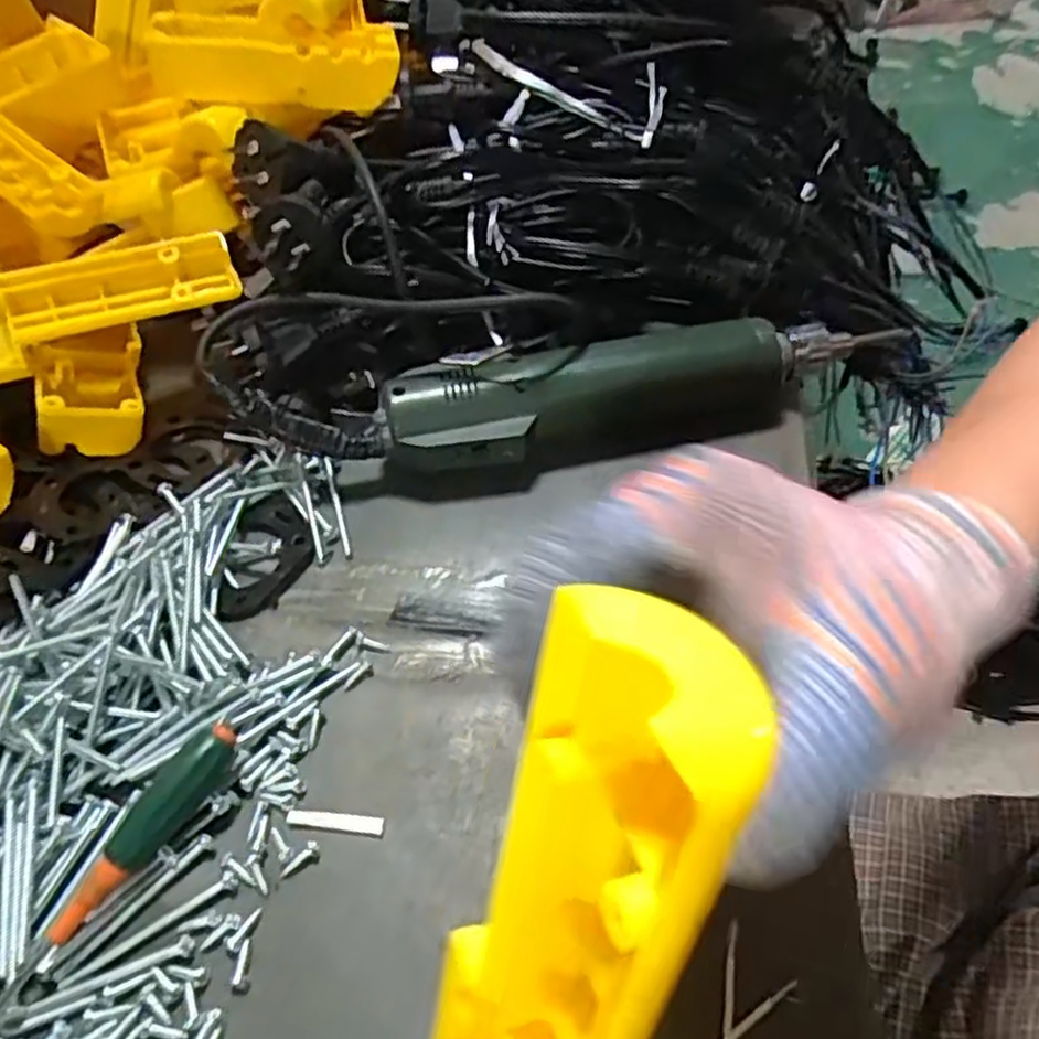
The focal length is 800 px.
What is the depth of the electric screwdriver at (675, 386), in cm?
37.8
